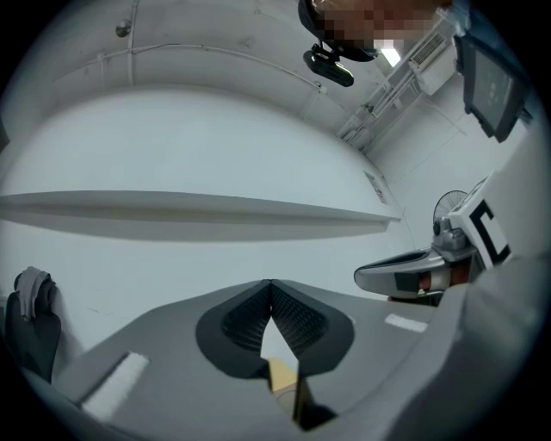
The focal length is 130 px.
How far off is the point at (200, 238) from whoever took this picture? The depth is 56.4 centimetres.
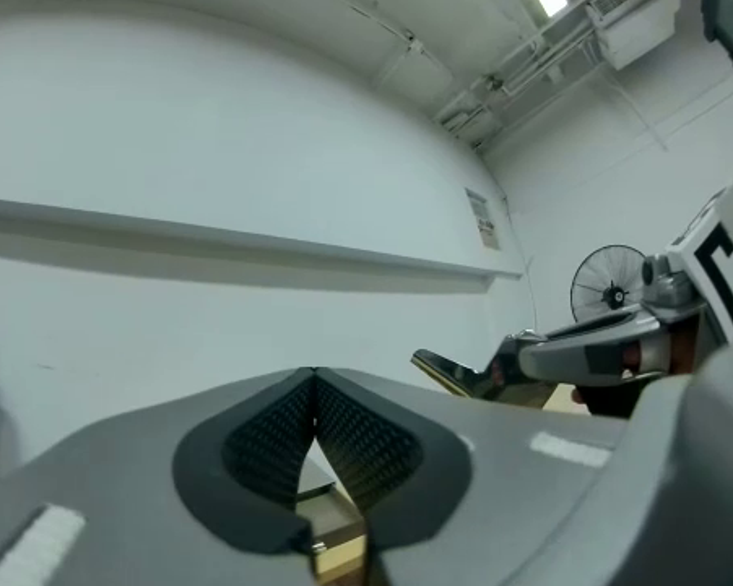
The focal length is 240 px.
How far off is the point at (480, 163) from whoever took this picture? The depth is 263.7 centimetres.
